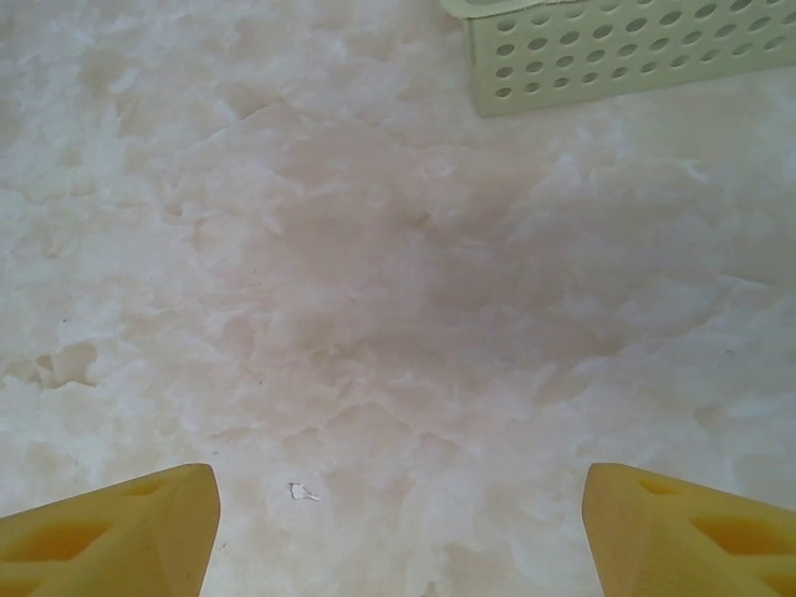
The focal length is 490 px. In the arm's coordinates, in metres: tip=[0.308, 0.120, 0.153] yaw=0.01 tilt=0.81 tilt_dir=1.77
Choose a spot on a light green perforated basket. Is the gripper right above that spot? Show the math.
Light green perforated basket: at (540, 55)
Where the gripper would land: (459, 482)
Error right in the image ≈ 0.053 m
Error up in the image ≈ 0.193 m
Image right, in the arm's axes = (cos(yaw), sin(yaw)) = (cos(0.01), sin(0.01)) = (1.000, 0.010)
Image up, in the arm's axes = (-sin(yaw), cos(yaw)) = (-0.010, 1.000)
Move = error right · image right + error up · image up = 0.053 · (1.000, 0.010) + 0.193 · (-0.010, 1.000) = (0.051, 0.194) m
Goal = tip + move = (0.308, 0.120) + (0.051, 0.194) = (0.359, 0.314) m
Length of the move = √(0.051² + 0.194²) = 0.201 m
Lined up (within 0.02 m)? 0.201 ≥ 0.02, so no
